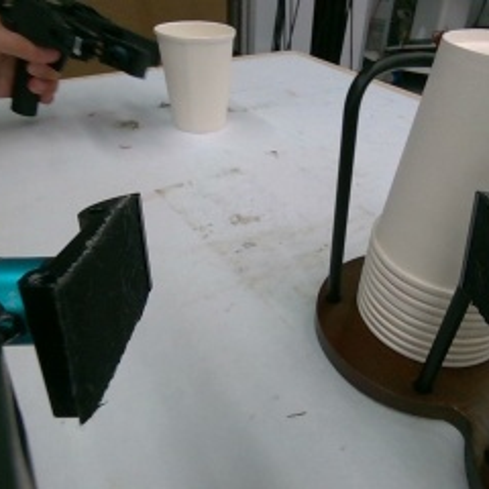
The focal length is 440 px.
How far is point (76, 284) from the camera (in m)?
0.072
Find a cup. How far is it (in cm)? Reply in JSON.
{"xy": [194, 41], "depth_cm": 39.0}
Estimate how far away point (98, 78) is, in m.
0.577
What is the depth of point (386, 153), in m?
0.417
